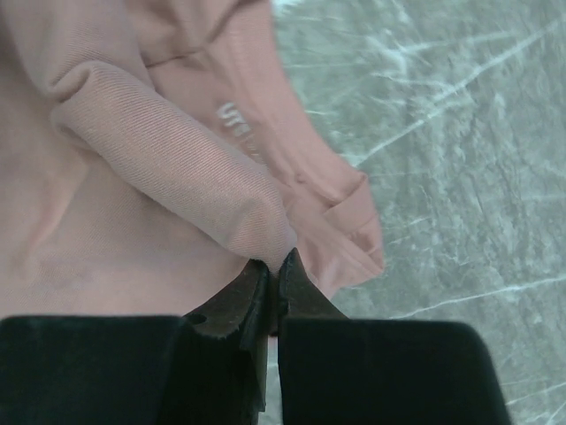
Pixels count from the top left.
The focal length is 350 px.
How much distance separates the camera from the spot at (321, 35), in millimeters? 222 millimeters.
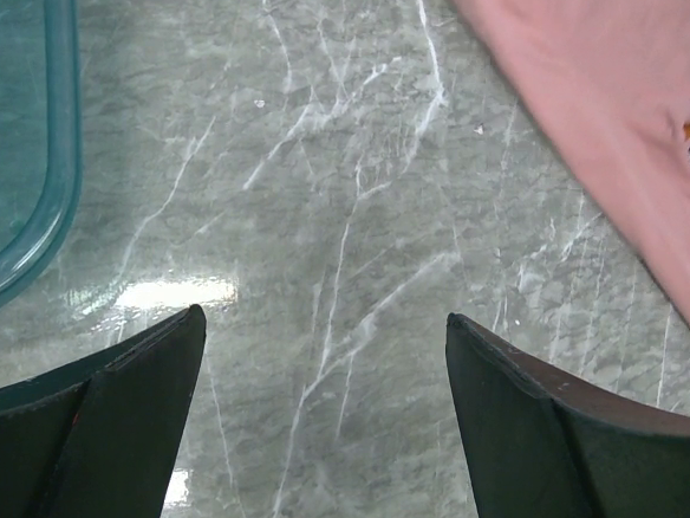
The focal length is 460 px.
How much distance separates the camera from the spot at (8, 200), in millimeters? 290 millimeters.
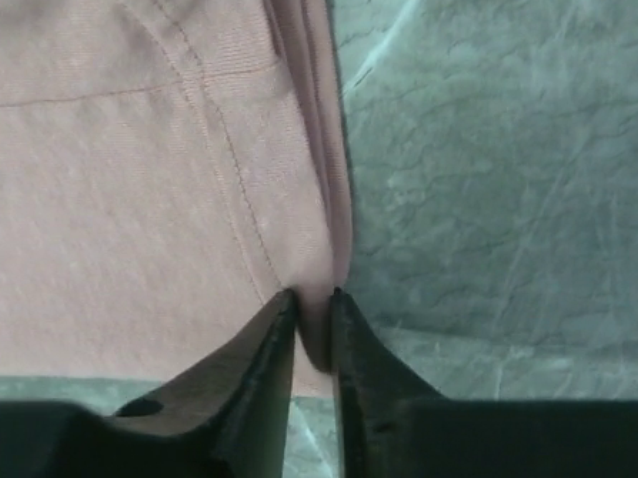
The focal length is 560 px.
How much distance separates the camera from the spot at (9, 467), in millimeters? 32 millimeters.
